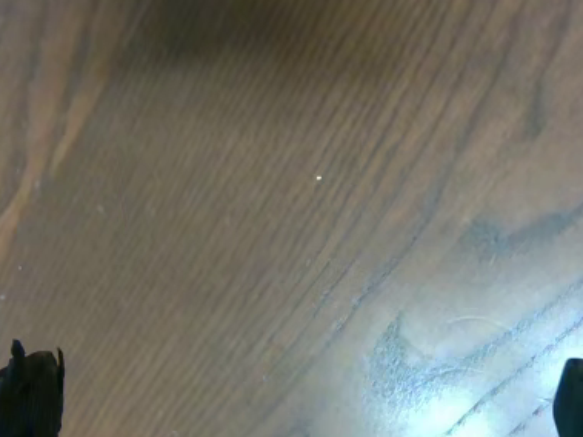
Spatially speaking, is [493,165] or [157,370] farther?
[157,370]

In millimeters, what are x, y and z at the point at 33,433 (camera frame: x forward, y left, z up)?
(88, 45, -37)

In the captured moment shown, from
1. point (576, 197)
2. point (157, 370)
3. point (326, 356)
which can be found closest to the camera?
point (576, 197)

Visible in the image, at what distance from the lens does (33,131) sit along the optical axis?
0.259m

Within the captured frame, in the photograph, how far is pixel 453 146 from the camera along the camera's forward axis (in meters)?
0.216

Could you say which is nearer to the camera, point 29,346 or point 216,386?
point 216,386

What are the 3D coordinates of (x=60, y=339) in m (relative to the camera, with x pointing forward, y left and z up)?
(0.273, 0.124, -0.065)

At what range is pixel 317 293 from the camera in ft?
0.782

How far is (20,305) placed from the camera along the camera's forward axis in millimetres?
276

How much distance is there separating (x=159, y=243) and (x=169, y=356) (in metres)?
0.059

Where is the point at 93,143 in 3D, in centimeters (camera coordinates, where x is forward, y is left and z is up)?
(25.3, 9.9, 3.8)

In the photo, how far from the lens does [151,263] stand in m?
0.255

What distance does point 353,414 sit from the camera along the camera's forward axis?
0.243 meters

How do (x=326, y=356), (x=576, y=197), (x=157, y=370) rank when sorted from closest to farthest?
(x=576, y=197), (x=326, y=356), (x=157, y=370)

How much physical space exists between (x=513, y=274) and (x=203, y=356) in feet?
0.506

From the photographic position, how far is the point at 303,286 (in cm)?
23.9

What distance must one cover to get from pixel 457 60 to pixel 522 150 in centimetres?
4.7

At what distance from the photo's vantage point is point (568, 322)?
0.215 metres

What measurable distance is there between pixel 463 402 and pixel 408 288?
60 millimetres

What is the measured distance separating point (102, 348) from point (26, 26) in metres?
0.169

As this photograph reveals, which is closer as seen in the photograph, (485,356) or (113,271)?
(485,356)

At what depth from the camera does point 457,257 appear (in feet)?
0.728

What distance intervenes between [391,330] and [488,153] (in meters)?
0.091
